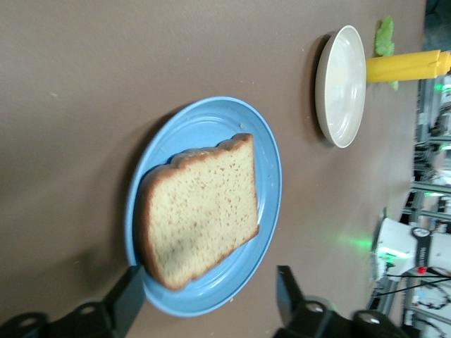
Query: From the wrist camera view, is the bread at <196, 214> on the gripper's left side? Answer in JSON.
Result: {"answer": true}
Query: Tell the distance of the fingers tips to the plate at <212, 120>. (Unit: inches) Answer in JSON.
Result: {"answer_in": 5.8}
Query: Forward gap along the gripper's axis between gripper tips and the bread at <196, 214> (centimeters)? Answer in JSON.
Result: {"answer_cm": 7.1}
